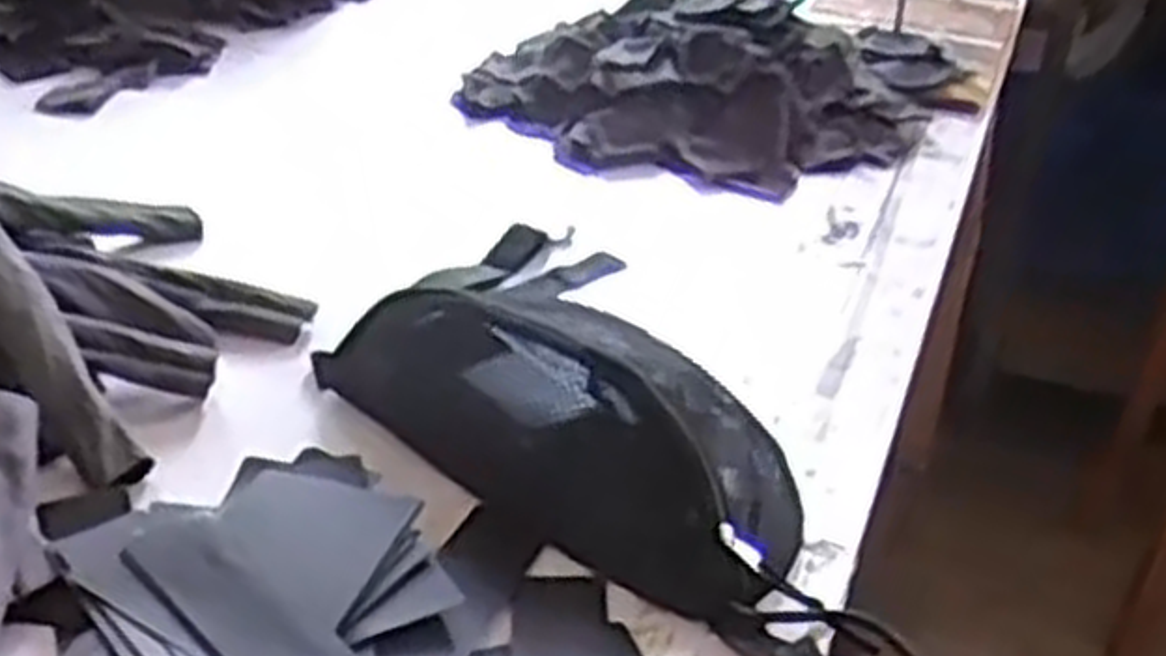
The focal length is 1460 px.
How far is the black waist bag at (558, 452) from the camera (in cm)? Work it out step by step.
Edge pixels: (376, 302), (794, 564)
True span ≈ 25.9 cm
Apparent span = sqrt((794 - 376)^2 + (564 - 302)^2) = 493 px
Distance = focal length * true span / apparent span = 1460 * 25.9 / 493 = 76.7 cm
